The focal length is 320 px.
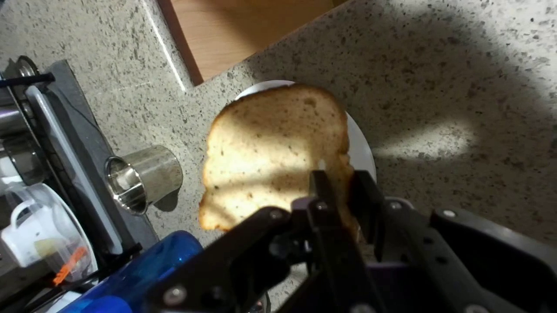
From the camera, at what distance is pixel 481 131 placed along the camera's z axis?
29.4cm

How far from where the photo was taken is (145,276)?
0.512 metres

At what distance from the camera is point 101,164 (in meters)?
0.645

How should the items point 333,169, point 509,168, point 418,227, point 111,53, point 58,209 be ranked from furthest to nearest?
point 58,209
point 111,53
point 509,168
point 333,169
point 418,227

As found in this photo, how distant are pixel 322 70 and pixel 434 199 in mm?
184

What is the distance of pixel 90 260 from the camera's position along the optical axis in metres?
0.634

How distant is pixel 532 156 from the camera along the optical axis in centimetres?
28.0

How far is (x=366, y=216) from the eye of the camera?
14.0 cm

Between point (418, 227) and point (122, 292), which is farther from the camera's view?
point (122, 292)

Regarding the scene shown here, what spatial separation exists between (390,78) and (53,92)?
652 mm

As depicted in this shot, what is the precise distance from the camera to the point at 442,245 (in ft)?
0.314

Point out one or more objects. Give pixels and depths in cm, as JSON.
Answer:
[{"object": "bread", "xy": [265, 151], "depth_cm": 17.5}]

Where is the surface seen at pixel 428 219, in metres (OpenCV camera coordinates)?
(0.056, 0.024, 0.122)

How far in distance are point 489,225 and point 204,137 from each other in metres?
0.418

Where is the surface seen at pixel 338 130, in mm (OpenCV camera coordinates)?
(31, -14, 172)

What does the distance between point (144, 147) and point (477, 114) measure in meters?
0.506

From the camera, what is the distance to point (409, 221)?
0.114m

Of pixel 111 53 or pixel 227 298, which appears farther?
pixel 111 53
